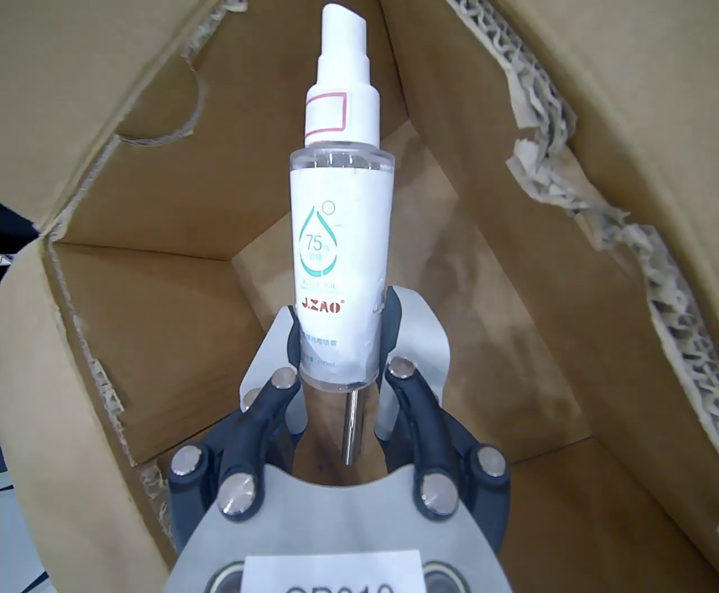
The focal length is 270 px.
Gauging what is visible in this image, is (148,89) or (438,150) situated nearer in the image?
(148,89)

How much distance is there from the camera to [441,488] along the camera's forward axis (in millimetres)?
64

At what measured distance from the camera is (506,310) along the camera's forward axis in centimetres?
21.8

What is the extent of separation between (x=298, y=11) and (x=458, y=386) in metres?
0.266

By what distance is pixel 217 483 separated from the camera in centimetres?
7.0

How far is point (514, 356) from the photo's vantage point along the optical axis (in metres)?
0.220

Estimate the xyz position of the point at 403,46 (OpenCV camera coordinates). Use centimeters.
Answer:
(2.8, -13.4, 13.3)

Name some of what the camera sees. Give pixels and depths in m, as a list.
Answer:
- box (141, 315): 0.186 m
- bottle (340, 241): 0.095 m

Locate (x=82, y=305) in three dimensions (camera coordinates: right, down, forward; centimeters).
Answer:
(-16.0, 0.3, 15.5)

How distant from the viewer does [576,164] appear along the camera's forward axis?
76 millimetres

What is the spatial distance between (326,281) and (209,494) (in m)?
0.070

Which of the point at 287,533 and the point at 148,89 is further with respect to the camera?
the point at 148,89

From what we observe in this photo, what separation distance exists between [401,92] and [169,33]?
0.150 metres

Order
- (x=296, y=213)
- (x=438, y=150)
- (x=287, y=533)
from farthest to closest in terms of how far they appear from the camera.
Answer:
(x=438, y=150) > (x=296, y=213) > (x=287, y=533)

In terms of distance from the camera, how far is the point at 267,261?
28.7 cm

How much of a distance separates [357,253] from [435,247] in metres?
0.155

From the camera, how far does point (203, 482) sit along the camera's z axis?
6.6 cm

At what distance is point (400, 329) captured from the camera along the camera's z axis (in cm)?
10.0
